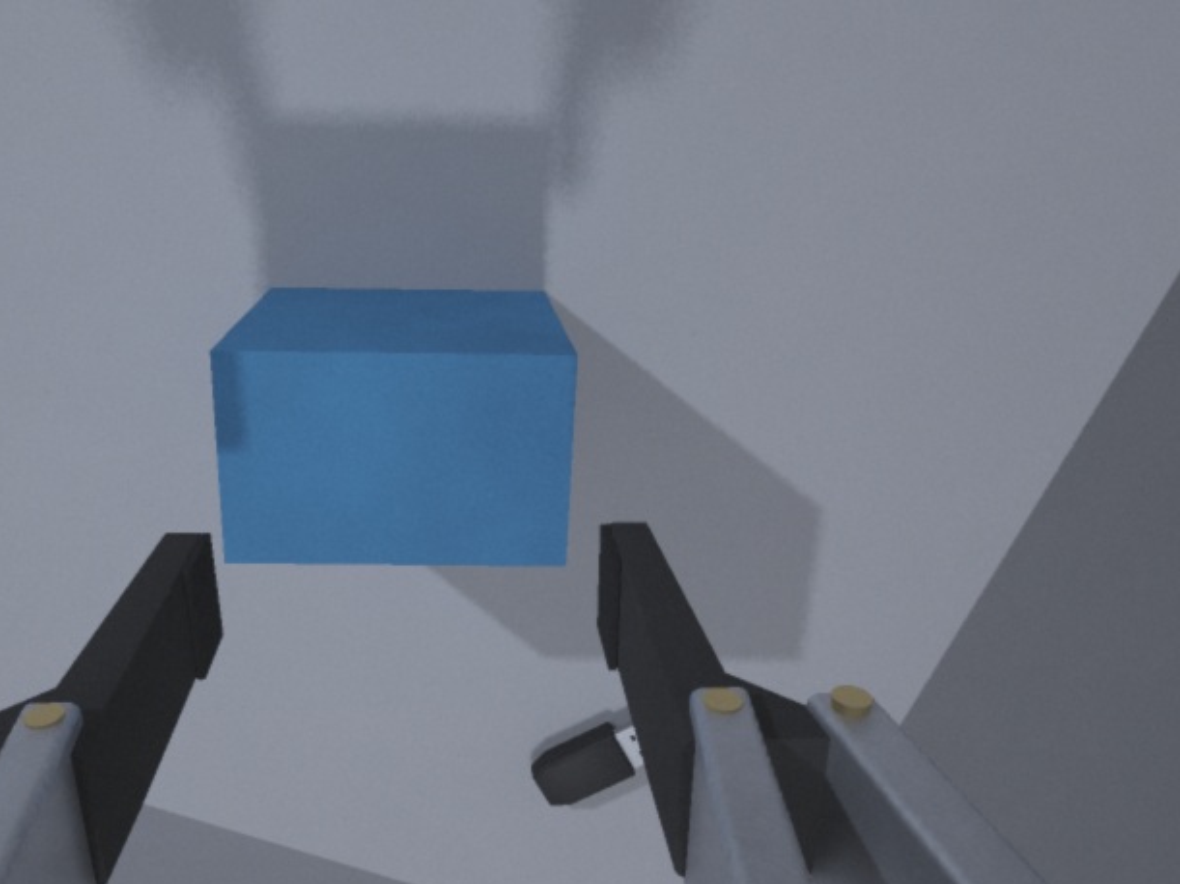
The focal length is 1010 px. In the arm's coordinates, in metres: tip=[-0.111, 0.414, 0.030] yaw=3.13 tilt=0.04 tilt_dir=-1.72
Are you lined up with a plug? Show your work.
Plug: at (588, 763)
Going straight down, the gripper lands at: (414, 499)
Offset right in the picture ≈ 0.046 m
Offset up in the picture ≈ -0.114 m
Picture right, in the arm's axes = (cos(yaw), sin(yaw)) = (cos(3.13), sin(3.13)) = (-1.000, 0.012)
Picture up, in the arm's axes = (-sin(yaw), cos(yaw)) = (-0.012, -1.000)
Move = offset right * picture right + offset up * picture up = 0.046 * (-1.000, 0.012) + (-0.114) * (-0.012, -1.000) = (-0.045, 0.115) m
New position = tip + move = (-0.111, 0.414) + (-0.045, 0.115) = (-0.156, 0.529) m
Length of the move = sqrt((-0.045)^2 + 0.115^2) = 0.123 m
Lined up (within 0.02 m)? 0.123 >= 0.02, so no
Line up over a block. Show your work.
Block: at (394, 429)
Going straight down, the gripper lands at: (414, 499)
Offset right in the picture ≈ -0.004 m
Offset up in the picture ≈ 0.015 m
Picture right, in the arm's axes = (cos(yaw), sin(yaw)) = (cos(3.13), sin(3.13)) = (-1.000, 0.012)
Picture up, in the arm's axes = (-sin(yaw), cos(yaw)) = (-0.012, -1.000)
Move = offset right * picture right + offset up * picture up = -0.004 * (-1.000, 0.012) + 0.015 * (-0.012, -1.000) = (0.004, -0.015) m
New position = tip + move = (-0.111, 0.414) + (0.004, -0.015) = (-0.107, 0.399) m
Length of the move = sqrt(0.004^2 + (-0.015)^2) = 0.016 m
Lined up before the move (within 0.02 m)? 0.016 < 0.02, so yes
